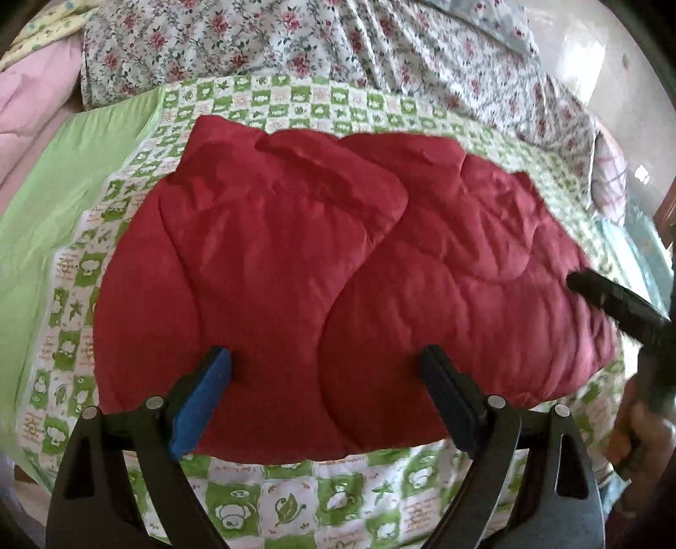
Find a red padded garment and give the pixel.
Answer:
[338,262]

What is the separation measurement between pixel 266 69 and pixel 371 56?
0.22m

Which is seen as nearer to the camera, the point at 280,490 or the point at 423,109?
the point at 280,490

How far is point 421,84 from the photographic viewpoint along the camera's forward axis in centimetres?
45.2

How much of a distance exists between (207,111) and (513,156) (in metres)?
0.71

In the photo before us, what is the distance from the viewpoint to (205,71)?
0.38 metres

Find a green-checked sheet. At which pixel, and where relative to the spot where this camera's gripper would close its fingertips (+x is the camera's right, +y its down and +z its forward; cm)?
(321,498), offset (-0.3, 12.6, 0.7)

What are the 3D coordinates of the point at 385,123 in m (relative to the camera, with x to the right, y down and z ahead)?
(0.120, -0.307, 0.450)

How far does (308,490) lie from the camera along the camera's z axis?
0.14 meters

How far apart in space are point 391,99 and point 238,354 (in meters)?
0.57

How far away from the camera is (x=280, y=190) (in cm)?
16.1

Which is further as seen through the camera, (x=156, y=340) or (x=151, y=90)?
(x=151, y=90)

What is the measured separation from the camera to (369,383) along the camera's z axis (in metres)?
0.11

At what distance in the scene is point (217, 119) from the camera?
0.630 feet

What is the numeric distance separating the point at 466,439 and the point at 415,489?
167 millimetres

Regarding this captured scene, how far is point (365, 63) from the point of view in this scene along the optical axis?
1.339ft

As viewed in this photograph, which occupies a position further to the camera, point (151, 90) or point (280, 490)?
point (151, 90)

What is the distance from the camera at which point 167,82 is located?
1.214 feet

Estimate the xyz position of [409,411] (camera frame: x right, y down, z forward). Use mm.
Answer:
(39, 64, 107)
